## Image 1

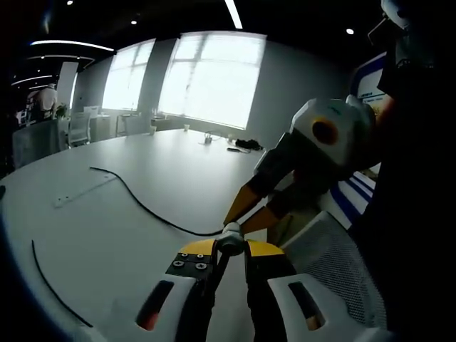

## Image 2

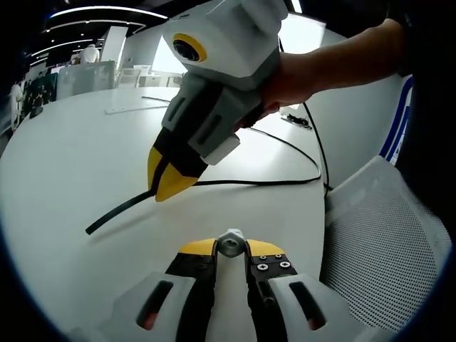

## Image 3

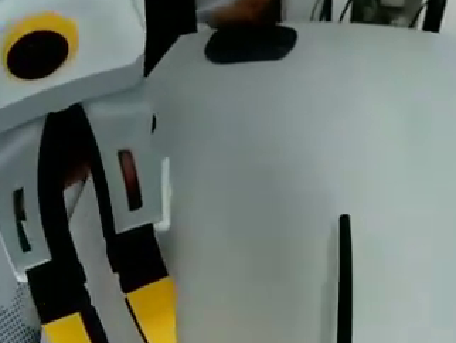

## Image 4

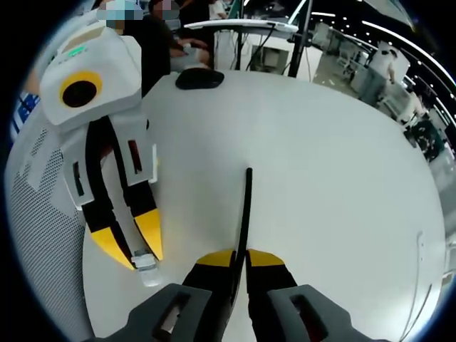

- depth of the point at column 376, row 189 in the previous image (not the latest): 170 mm
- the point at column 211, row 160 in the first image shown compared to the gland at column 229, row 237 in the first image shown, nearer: The gland at column 229, row 237 in the first image shown
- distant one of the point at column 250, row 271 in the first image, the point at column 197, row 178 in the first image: The point at column 197, row 178 in the first image
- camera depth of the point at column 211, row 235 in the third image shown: 177 mm
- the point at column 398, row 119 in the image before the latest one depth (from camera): 208 mm
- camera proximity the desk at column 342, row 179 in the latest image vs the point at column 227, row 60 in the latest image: The desk at column 342, row 179 in the latest image
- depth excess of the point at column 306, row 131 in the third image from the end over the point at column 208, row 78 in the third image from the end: 1048 mm
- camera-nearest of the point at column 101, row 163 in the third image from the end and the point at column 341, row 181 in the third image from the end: The point at column 101, row 163 in the third image from the end
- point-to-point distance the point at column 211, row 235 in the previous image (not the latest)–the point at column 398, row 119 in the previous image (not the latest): 167 mm
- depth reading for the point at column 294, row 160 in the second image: 408 mm
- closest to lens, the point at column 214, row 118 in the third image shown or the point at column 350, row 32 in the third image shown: The point at column 214, row 118 in the third image shown
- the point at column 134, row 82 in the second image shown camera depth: 2195 mm
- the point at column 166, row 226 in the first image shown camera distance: 339 mm
